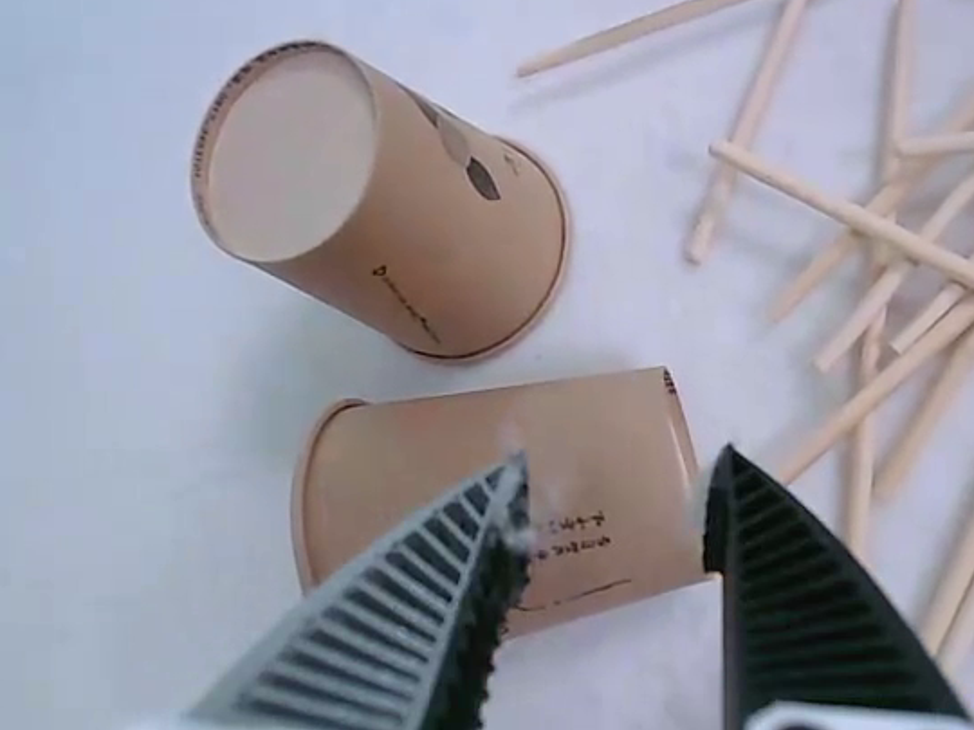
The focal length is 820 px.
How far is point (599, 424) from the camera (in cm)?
17.7
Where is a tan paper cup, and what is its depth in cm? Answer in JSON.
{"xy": [339, 181], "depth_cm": 16.1}
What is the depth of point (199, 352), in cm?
26.2
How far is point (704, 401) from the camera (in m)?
0.218
